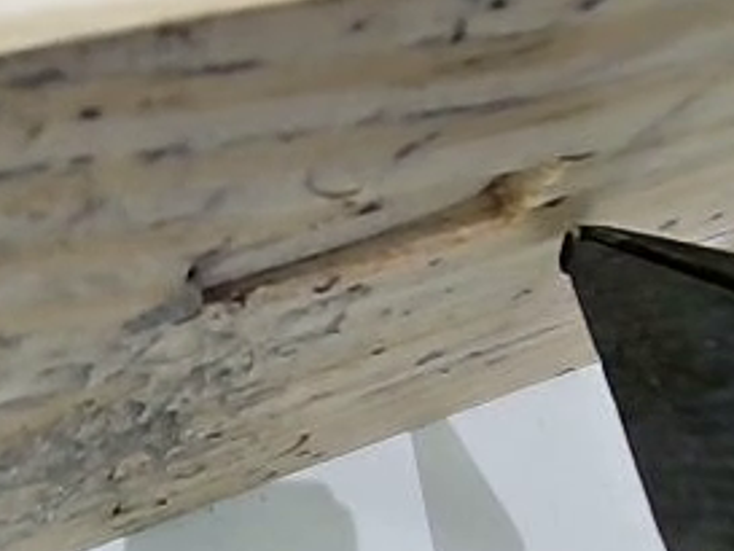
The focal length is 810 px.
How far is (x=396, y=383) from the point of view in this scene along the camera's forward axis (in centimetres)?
14.4

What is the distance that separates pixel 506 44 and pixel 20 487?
0.272 ft

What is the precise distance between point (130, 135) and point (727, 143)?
8.2cm

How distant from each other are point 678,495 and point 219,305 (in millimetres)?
48

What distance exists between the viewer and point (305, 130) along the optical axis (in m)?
0.06

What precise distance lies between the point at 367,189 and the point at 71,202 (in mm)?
30

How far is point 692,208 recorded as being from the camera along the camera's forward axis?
0.410ft

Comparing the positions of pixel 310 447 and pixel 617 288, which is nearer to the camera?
pixel 617 288

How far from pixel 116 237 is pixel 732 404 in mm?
55

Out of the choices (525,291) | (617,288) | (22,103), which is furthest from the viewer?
(525,291)

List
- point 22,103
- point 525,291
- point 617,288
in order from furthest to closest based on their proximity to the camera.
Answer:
1. point 525,291
2. point 617,288
3. point 22,103

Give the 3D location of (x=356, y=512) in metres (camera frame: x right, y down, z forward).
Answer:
(-0.003, 0.049, 0.177)

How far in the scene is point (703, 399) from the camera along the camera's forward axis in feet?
0.27

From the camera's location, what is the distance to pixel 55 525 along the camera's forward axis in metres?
0.13

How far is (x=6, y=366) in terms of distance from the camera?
0.234 ft

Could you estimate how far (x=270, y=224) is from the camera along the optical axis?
73 mm

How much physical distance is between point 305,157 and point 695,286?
3.9cm

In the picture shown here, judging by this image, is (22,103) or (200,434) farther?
(200,434)

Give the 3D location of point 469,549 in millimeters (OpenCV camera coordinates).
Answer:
(19, 55, 181)

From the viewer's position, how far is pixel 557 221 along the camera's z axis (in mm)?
102

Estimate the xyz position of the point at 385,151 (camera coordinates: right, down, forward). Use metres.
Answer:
(0.002, -0.011, 0.072)

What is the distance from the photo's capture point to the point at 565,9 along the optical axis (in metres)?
0.07

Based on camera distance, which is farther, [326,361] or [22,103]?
[326,361]
